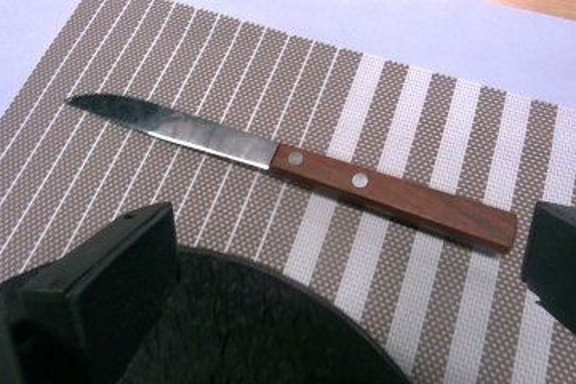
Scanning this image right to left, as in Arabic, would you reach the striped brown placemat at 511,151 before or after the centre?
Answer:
Before.
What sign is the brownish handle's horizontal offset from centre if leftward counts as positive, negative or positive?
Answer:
Negative.
